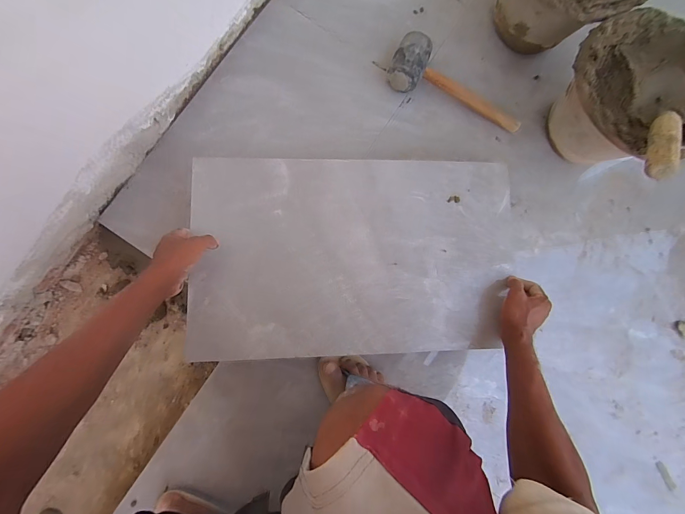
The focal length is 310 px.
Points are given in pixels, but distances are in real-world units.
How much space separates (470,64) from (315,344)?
0.671m

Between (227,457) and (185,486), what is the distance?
8.8 centimetres

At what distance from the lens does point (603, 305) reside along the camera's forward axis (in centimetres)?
64.5

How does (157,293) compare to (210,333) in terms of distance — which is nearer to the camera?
(157,293)

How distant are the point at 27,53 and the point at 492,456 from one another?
0.957 m

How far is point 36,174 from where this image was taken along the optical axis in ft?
1.500

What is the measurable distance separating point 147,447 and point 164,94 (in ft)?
2.266

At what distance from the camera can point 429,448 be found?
207 mm

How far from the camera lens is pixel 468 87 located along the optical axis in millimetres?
661

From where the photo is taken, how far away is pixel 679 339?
2.115 ft

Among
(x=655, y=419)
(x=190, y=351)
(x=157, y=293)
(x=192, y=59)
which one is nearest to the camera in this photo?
(x=157, y=293)

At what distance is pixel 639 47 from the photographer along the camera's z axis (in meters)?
0.556

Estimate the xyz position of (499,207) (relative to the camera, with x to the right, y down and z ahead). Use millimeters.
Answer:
(304, -95, 595)

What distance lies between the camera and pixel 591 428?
0.618 meters

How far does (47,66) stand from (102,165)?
165 mm

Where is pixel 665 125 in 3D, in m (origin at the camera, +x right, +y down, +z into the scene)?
(0.468, -0.191, 0.446)

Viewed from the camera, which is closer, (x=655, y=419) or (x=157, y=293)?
(x=157, y=293)

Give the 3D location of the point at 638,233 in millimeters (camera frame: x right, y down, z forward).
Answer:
(631, -51, 657)

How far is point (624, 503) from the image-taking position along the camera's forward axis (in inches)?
23.59

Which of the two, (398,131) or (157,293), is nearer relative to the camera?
(157,293)

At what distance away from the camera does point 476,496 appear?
0.715 feet

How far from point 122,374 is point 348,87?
76.7 cm

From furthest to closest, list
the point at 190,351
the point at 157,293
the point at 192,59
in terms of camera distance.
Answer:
the point at 192,59, the point at 190,351, the point at 157,293
